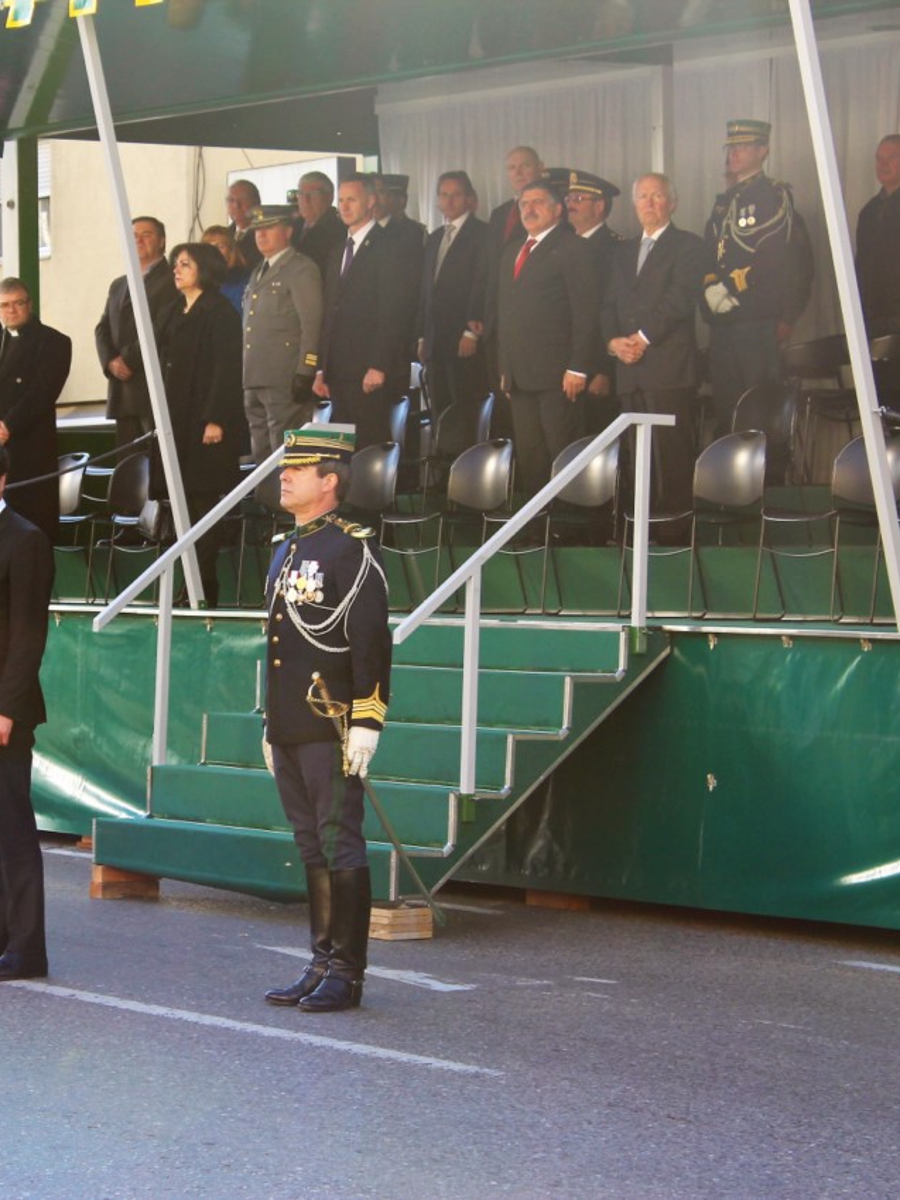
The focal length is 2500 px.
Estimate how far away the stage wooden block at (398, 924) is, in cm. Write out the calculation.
Opposite edges: (369, 923), (435, 920)
True size ≈ 28.3 cm
Size in the image = √((435 − 369)² + (923 − 920)²) = 66 px
Distance = focal length × true size / size in the image = 2500 × 28.3 / 66 = 1072.0 cm
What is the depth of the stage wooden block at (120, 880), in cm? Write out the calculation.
Opposite edges: (90, 881), (160, 887)
True size ≈ 34.1 cm
Size in the image = √((160 − 90)² + (887 − 881)²) = 70 px
Distance = focal length × true size / size in the image = 2500 × 34.1 / 70 = 1217.9 cm
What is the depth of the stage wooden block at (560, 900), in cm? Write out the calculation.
Opposite edges: (524, 897), (589, 905)
True size ≈ 31.7 cm
Size in the image = √((589 − 524)² + (905 − 897)²) = 65 px
Distance = focal length × true size / size in the image = 2500 × 31.7 / 65 = 1219.2 cm
